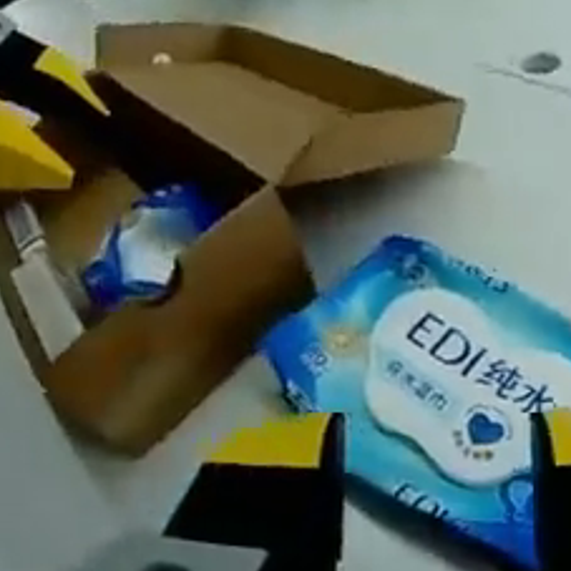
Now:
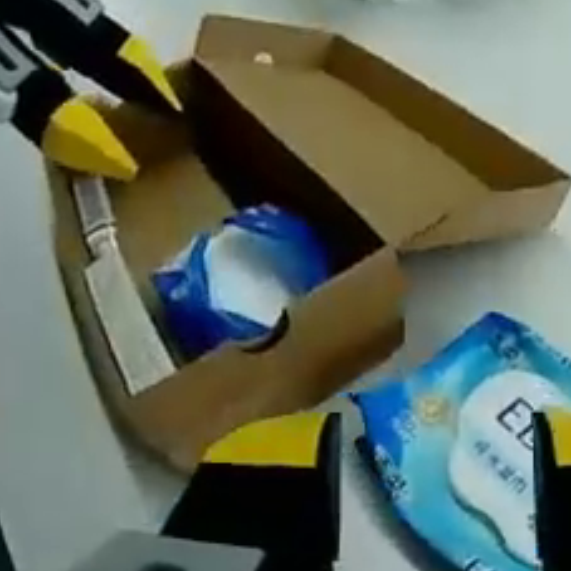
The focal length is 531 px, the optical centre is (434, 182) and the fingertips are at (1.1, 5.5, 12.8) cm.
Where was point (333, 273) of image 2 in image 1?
[218, 218]
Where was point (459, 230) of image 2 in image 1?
[336, 160]
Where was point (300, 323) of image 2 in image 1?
[193, 270]
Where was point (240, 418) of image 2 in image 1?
[160, 382]
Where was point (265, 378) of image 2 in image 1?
[172, 334]
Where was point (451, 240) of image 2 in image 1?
[335, 173]
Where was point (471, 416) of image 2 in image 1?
[382, 339]
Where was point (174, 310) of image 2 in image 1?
[95, 295]
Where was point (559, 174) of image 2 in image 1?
[444, 98]
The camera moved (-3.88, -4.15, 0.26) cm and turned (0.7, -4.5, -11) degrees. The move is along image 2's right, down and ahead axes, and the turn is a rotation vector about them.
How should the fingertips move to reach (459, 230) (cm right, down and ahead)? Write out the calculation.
Match in image 1: (336, 160)
Lens distortion: small
Corrected for the turn = (336, 160) rotated by (-0.7, 4.5, 11) degrees = (384, 153)
Parallax in y = 153 - 230 = -77 px
Pixels from centre = 153 - 182 = -29 px
Depth = (focal length * move down - pixels from centre * move ahead) / parallax = (531 * (-4.15) - (-29) * 0.26) / (-77) = (-2203.65 - (-7.54)) / (-77) = -2196.11 / (-77) = 28.5 cm
Right of the camera = (x - centre x) * depth / focal length = (459 - 434) * 28.5 / 531 = 1.3 cm
Down from the camera = (y - centre y) * depth / focal length = (230 - 182) * 28.5 / 531 = 2.6 cm
From the fingertips = (right, down, depth) - fingertips = (1.3, 2.6, 28.5) - (1.1, 5.5, 12.8) = (0.2, -2.9, 15.7) cm
If I closed now, would that point be between the fingertips? no
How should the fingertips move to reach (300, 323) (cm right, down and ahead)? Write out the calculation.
Match in image 1: (193, 270)
Lens distortion: large, but it has little effect on this depth
Corrected for the turn = (193, 270) rotated by (-0.7, 4.5, 11) degrees = (229, 231)
Parallax in y = 231 - 323 = -92 px
Pixels from centre = 231 - 182 = 49 px
Depth = (focal length * move down - pixels from centre * move ahead) / parallax = (531 * (-4.15) - 49 * 0.26) / (-92) = (-2203.65 - 12.74) / (-92) = -2216.39 / (-92) = 24.1 cm
Right of the camera ≈ -6.4 cm
Down from the camera ≈ 6.7 cm
From the fingertips = (right, down, depth) - fingertips = (-6.4, 6.7, 24.1) - (1.1, 5.5, 12.8) = (-7.5, 1.2, 11.3) cm
If I closed now, would that point be between the fingertips? no
